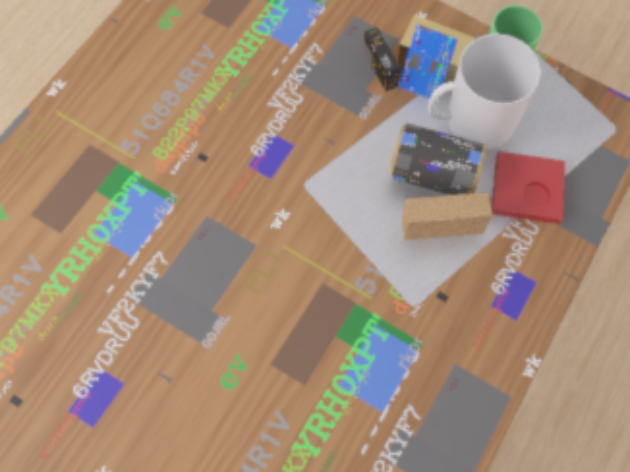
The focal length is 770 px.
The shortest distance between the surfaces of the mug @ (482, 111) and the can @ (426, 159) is 0.5 inches.
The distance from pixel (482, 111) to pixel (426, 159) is 3.5 inches.
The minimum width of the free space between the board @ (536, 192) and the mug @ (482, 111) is 0.4 inches.
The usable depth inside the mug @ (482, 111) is 5.1 inches.
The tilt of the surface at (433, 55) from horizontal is 61°.
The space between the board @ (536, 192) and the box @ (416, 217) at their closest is 0.5 inches.
